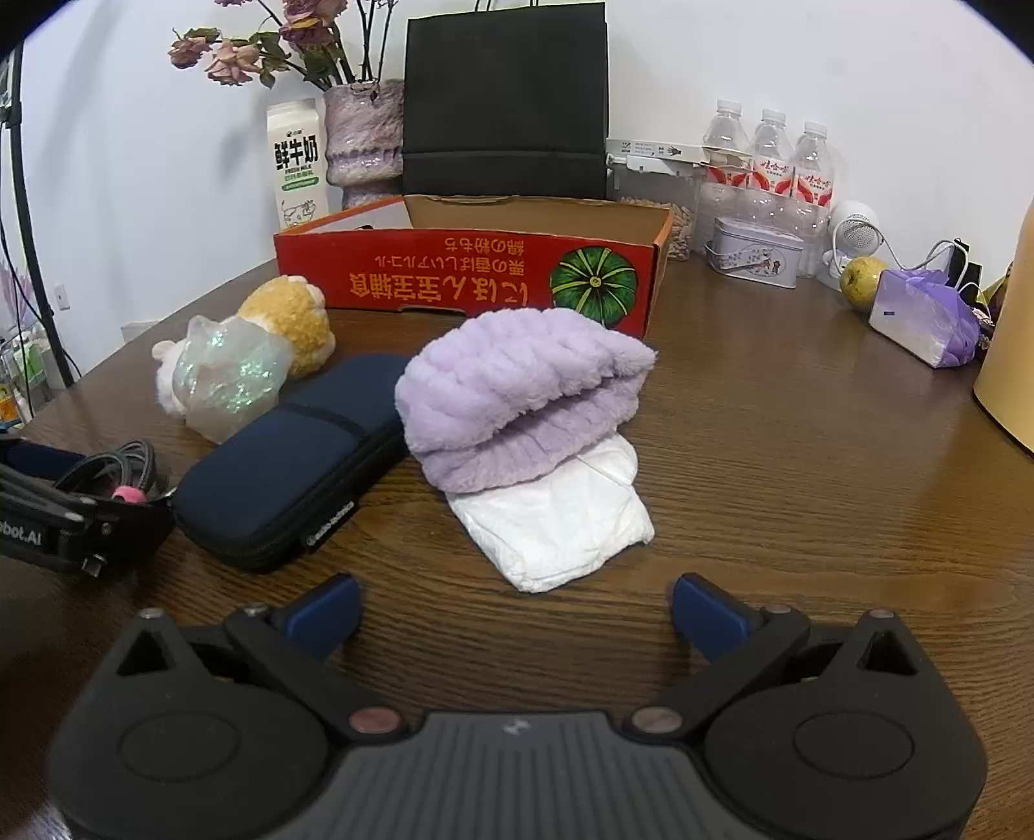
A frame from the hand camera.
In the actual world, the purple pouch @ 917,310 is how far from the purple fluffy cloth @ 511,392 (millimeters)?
approx 450 mm
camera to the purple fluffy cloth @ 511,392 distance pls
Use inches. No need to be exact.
I'd estimate 6 in.
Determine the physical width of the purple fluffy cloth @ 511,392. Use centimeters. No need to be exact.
Something like 9 cm.
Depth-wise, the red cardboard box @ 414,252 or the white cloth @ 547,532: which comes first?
Looks like the white cloth.
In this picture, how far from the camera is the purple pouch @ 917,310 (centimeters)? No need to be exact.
It's about 33 cm away.
